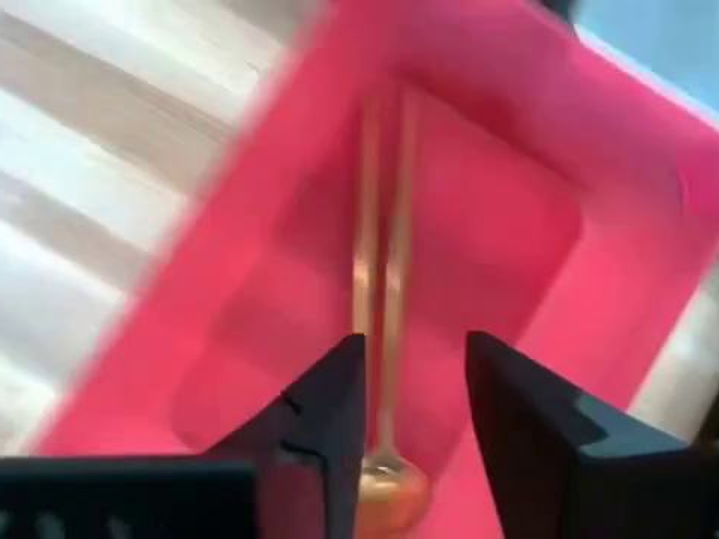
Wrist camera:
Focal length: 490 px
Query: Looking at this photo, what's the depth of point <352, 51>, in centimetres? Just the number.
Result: 20.0
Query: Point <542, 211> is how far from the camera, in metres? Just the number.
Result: 0.206
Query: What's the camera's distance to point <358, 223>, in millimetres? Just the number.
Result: 198
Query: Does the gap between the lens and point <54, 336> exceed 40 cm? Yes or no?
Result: no
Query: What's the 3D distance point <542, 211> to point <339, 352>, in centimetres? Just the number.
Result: 14.6
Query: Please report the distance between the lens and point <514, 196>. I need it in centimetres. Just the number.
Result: 20.6
